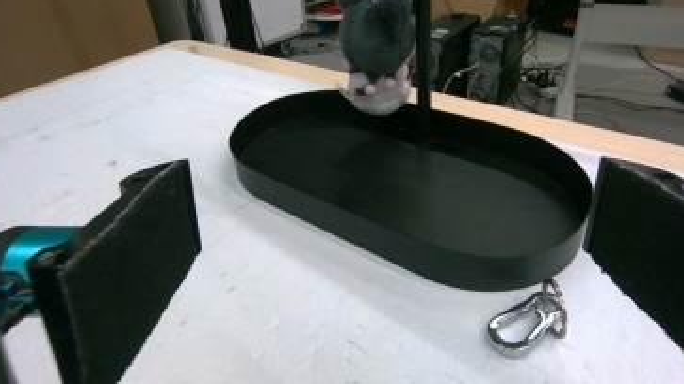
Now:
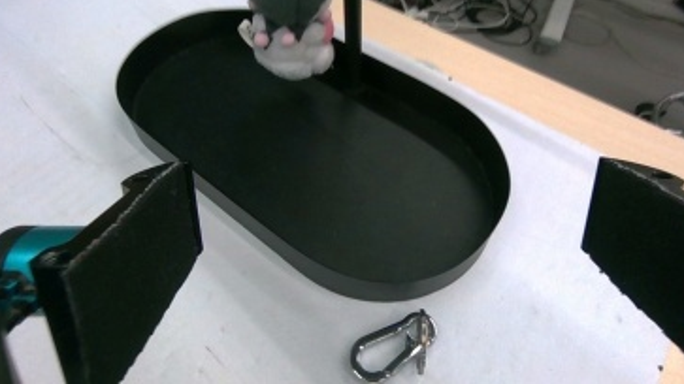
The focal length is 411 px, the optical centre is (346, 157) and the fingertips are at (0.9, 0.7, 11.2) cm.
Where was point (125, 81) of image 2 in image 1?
[236, 144]
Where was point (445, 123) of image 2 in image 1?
[512, 156]
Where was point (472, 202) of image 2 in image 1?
[556, 209]
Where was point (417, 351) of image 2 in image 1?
[552, 320]
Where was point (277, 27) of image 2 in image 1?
[378, 77]
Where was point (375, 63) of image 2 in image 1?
[444, 114]
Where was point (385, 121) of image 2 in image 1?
[458, 160]
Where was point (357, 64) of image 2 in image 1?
[427, 118]
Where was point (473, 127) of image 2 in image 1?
[543, 152]
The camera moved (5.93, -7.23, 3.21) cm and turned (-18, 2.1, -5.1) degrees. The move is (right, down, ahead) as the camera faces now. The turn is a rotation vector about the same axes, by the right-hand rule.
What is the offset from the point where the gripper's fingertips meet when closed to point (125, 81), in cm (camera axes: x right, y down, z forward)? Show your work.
Same point in image 1: (236, 144)
Lens distortion: small
Without the rotation = (236, 144) rotated by (18, -2.1, 5.1) degrees = (219, -3)
Disparity in x = 219 - 125 = 94 px
Pixels from centre = 219 - 346 = -127 px
Depth = (focal length * move right - pixels from centre * move ahead) / disparity = (411 * 5.93 - (-127) * 3.21) / 94 = (2437.23 - (-407.67)) / 94 = 2844.9 / 94 = 30.3 cm
Right of the camera = (x - centre x) * depth / focal length = (125 - 346) * 30.3 / 411 = -16.3 cm
Down from the camera = (y - centre y) * depth / focal length = (81 - 157) * 30.3 / 411 = -5.6 cm
From the fingertips = (right, down, depth) - fingertips = (-16.3, -5.6, 30.3) - (0.9, 0.7, 11.2) = (-17.2, -6.3, 19.1) cm
Between the fingers? no
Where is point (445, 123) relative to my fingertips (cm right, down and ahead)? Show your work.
Same point in image 1: (512, 156)
Lens distortion: small
Without the rotation = (512, 156) rotated by (18, -2.1, 5.1) degrees = (507, 39)
Disparity in y = 39 - 123 = -84 px
Pixels from centre = 39 - 157 = -118 px
Depth = (focal length * move down - pixels from centre * move ahead) / disparity = (411 * (-7.23) - (-118) * 3.21) / (-84) = (-2971.53 - (-378.78)) / (-84) = -2592.75 / (-84) = 30.9 cm
Right of the camera = (x - centre x) * depth / focal length = (445 - 346) * 30.9 / 411 = 7.4 cm
Down from the camera = (y - centre y) * depth / focal length = (123 - 157) * 30.9 / 411 = -2.6 cm
From the fingertips = (right, down, depth) - fingertips = (7.4, -2.6, 30.9) - (0.9, 0.7, 11.2) = (6.5, -3.3, 19.7) cm
Between the fingers? no
